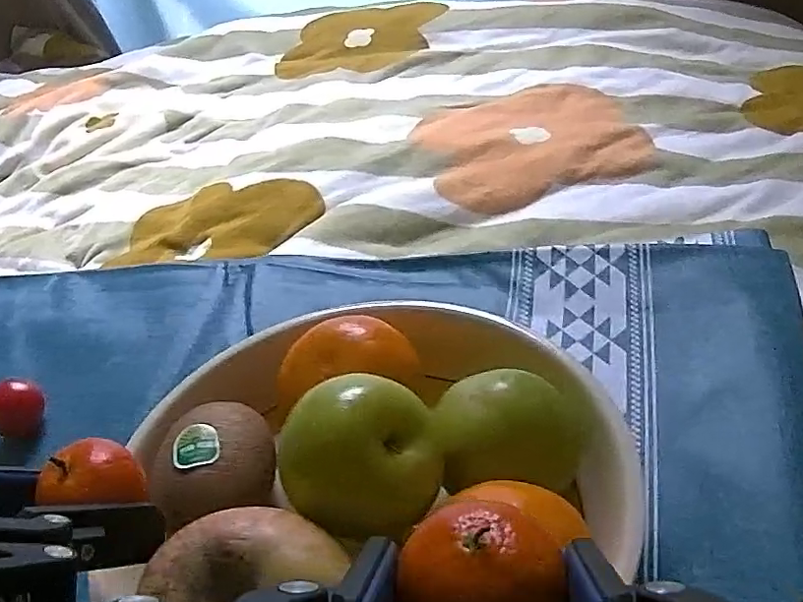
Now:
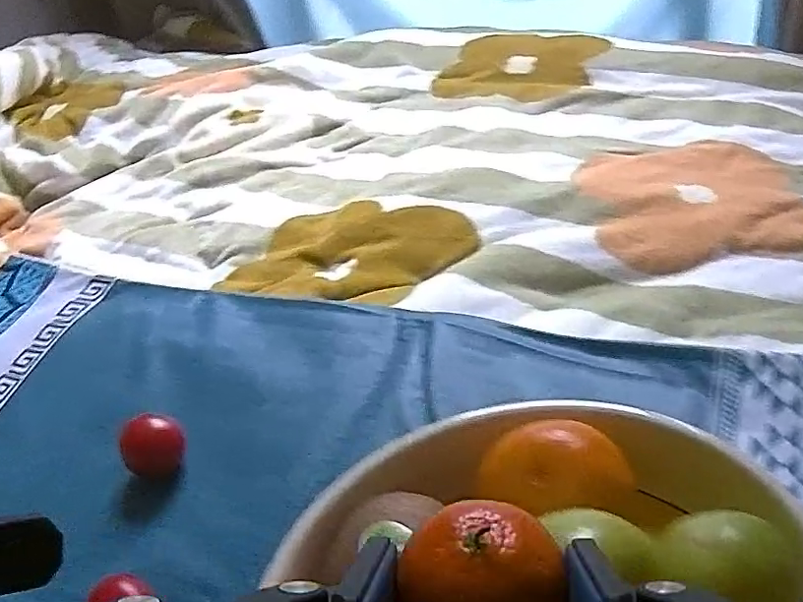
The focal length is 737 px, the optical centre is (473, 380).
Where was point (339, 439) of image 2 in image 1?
[175, 376]
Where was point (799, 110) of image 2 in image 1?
[632, 46]
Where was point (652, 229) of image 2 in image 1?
[489, 173]
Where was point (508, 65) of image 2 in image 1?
[348, 40]
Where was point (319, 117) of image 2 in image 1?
[171, 113]
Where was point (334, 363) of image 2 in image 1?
[170, 314]
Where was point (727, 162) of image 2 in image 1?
[562, 103]
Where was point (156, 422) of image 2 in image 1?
[16, 385]
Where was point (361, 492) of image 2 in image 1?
[180, 407]
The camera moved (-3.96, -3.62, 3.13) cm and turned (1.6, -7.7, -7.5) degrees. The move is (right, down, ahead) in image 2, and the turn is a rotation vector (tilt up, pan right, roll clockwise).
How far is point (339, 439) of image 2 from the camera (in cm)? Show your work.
Match in image 1: (175, 376)
Lens distortion: too large to triangulate
Depth ≈ 33.9 cm
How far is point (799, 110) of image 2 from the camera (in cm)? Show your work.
Match in image 1: (632, 46)
Lens distortion: too large to triangulate
Depth ≈ 92.0 cm
